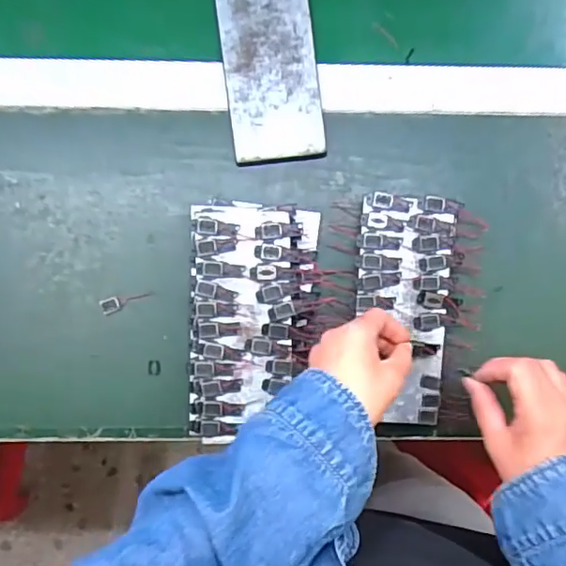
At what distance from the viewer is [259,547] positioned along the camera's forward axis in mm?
349

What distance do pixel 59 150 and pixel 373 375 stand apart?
0.345 meters

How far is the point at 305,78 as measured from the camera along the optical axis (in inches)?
20.97

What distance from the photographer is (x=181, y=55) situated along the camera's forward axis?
1.786 ft

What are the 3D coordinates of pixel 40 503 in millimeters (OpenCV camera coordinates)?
(-527, 483, 1236)

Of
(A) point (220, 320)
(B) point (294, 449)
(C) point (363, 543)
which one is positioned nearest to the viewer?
(B) point (294, 449)

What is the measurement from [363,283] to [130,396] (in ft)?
0.787

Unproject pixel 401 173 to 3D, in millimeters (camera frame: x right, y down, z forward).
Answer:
(107, -97, 530)

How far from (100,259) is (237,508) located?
11.18 inches

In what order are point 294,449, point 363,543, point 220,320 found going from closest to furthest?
point 294,449, point 363,543, point 220,320

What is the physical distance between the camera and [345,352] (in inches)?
16.94

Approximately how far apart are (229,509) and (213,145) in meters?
0.324

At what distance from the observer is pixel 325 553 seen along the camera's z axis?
37.9 centimetres

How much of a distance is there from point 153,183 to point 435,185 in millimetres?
258

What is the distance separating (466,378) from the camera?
1.546ft

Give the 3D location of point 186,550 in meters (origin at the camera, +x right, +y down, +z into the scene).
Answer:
(-0.058, 0.162, 0.334)

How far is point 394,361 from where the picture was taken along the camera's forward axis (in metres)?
0.449

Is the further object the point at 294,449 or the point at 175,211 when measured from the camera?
the point at 175,211

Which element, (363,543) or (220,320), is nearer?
(363,543)

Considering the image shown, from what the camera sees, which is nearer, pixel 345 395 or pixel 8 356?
pixel 345 395

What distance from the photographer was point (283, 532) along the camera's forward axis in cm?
35.3

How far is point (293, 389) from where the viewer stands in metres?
0.419

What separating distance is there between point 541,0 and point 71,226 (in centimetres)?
46.6
